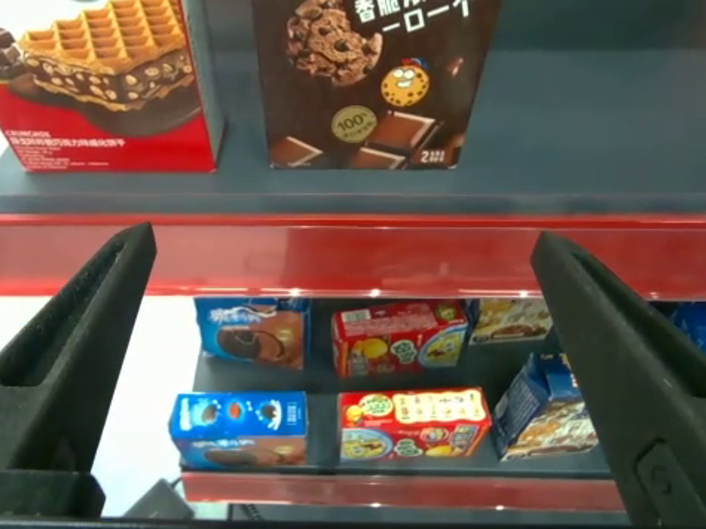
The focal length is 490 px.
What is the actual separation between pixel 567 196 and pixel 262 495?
0.435 metres

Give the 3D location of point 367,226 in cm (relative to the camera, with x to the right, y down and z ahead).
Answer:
(0.6, -1.7, 22.5)

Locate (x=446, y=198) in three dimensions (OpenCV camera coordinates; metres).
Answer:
(0.043, -0.031, 0.235)

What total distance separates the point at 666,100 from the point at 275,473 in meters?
0.450

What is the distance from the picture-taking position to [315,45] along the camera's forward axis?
190 millimetres

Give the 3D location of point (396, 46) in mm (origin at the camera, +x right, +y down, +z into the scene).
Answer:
(16, -84, 193)

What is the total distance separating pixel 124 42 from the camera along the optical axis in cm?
17.9

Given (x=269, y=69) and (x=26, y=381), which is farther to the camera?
(x=269, y=69)

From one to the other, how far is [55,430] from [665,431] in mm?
98

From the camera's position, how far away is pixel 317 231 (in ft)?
0.737

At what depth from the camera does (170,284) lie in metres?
0.238

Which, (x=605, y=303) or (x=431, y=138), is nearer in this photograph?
(x=605, y=303)

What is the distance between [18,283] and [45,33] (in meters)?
0.121

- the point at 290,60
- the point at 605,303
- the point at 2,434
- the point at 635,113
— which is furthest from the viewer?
the point at 635,113

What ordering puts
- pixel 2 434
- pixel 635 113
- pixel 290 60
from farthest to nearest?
pixel 635 113
pixel 290 60
pixel 2 434

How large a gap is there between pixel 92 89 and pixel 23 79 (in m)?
0.029

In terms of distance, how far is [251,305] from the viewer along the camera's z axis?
52.9 centimetres

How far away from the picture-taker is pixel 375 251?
0.232 metres

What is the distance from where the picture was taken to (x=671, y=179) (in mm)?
252

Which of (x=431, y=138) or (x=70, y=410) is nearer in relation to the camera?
(x=70, y=410)

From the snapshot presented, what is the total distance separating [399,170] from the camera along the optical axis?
0.803 feet

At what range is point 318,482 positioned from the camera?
0.502 m

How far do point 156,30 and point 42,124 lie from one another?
0.077 meters
